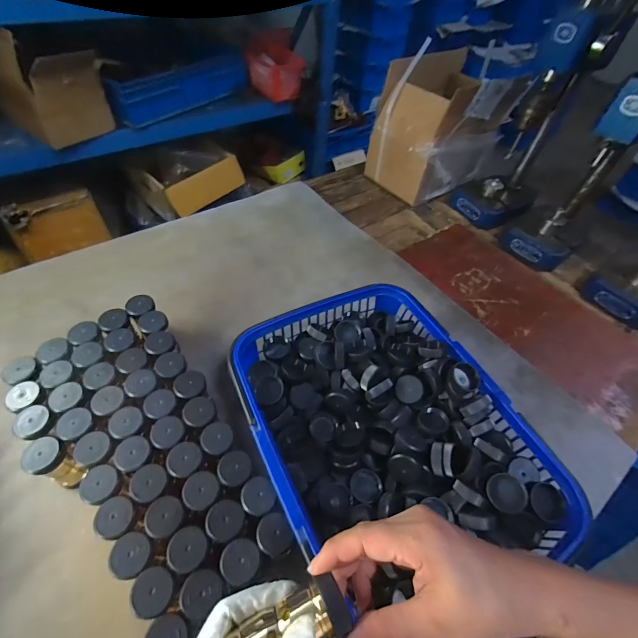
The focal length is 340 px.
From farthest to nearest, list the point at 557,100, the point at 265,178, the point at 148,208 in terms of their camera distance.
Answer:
the point at 265,178
the point at 148,208
the point at 557,100

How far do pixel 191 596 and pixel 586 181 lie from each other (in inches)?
34.20

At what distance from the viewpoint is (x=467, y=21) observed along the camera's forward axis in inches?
65.90

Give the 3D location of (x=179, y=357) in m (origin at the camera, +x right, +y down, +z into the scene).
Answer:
(-0.167, 0.046, 0.409)

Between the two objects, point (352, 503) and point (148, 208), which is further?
point (148, 208)

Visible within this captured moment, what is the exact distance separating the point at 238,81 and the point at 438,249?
92.9 centimetres

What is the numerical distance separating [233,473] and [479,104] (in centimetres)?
78.5

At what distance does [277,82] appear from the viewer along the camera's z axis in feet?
3.583

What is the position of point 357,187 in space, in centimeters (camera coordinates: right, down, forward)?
(9.4, -31.7, 82.4)

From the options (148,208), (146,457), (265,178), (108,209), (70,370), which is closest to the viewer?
(146,457)

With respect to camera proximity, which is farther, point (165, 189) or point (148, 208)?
point (148, 208)

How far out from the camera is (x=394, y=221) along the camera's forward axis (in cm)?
75.5

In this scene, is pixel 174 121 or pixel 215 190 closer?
pixel 174 121

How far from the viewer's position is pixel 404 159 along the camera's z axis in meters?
0.741

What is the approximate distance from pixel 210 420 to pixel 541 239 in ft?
2.357

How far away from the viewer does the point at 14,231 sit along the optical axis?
98.5 cm

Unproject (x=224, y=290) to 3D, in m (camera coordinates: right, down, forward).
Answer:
(-0.158, -0.047, 0.570)

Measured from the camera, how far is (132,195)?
123.1 centimetres

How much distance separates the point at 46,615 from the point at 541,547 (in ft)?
1.509

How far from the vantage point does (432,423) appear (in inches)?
15.93

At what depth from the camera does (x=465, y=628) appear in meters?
0.194

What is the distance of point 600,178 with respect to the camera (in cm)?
64.2

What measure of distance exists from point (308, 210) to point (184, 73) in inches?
27.62
